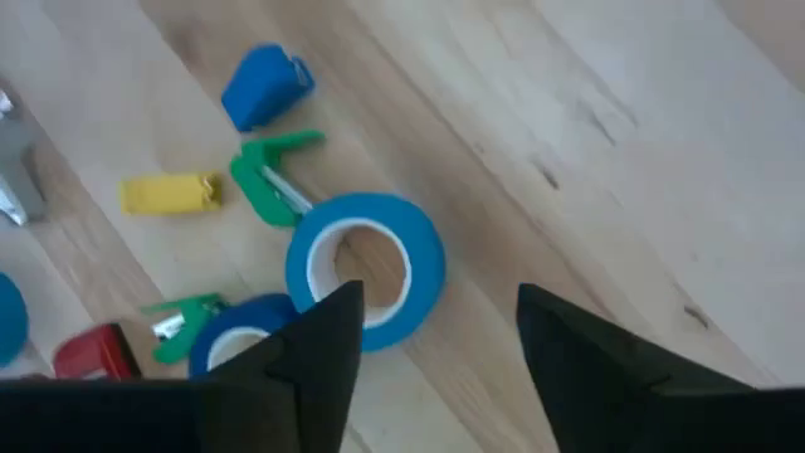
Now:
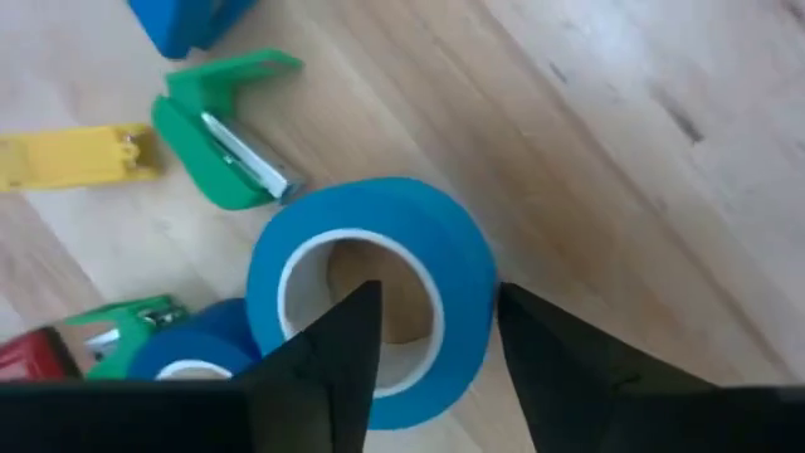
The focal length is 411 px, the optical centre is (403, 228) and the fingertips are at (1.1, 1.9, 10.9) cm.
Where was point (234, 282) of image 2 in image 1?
[266, 280]
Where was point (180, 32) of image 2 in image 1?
[254, 117]
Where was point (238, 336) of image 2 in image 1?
[275, 311]
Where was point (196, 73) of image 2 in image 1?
[261, 143]
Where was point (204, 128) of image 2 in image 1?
[263, 175]
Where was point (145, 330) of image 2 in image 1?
[204, 314]
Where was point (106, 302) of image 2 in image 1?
[165, 301]
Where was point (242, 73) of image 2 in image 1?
[290, 144]
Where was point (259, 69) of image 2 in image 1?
[301, 141]
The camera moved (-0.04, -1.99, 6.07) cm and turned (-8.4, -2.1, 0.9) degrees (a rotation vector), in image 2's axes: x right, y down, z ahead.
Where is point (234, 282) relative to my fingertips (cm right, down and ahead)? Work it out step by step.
Same point in image 1: (266, 280)
Lens distortion: small
With the camera's turn undone = (266, 280) rotated by (8.4, 2.1, -0.9) degrees = (284, 221)
Disparity in y = 221 - 282 = -61 px
Pixels from centre = 221 - 228 = -7 px
Depth = (focal length · move down - pixels from centre · move ahead) / disparity = (411 · (-1.99) - (-7) · 6.07) / (-61) = (-817.89 - (-42.49)) / (-61) = -775.4 / (-61) = 12.7 cm
Right of the camera = (x - centre x) · depth / focal length = (234 - 403) · 12.7 / 411 = -5.2 cm
Down from the camera = (y - centre y) · depth / focal length = (282 - 228) · 12.7 / 411 = 1.7 cm
From the fingertips = (right, down, depth) - fingertips = (-5.2, 1.7, 12.7) - (1.1, 1.9, 10.9) = (-6.3, -0.2, 1.8) cm
Would the fingertips close on that exact spot? no
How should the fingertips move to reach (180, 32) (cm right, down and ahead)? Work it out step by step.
Same point in image 1: (254, 117)
Lens distortion: small
With the camera's turn undone = (254, 117) rotated by (8.4, 2.1, -0.9) degrees = (261, 54)
Disparity in x = 261 - 180 = 81 px
Pixels from centre = 261 - 403 = -142 px
Depth = (focal length · move right - pixels from centre · move ahead) / disparity = (411 · (-0.04) - (-142) · 6.07) / 81 = (-16.44 - (-861.94)) / 81 = 845.5 / 81 = 10.4 cm
Right of the camera = (x - centre x) · depth / focal length = (180 - 403) · 10.4 / 411 = -5.6 cm
Down from the camera = (y - centre y) · depth / focal length = (32 - 228) · 10.4 / 411 = -5.0 cm
From the fingertips = (right, down, depth) - fingertips = (-5.6, -5.0, 10.4) - (1.1, 1.9, 10.9) = (-6.7, -6.9, -0.5) cm
Would the fingertips close on that exact spot? no
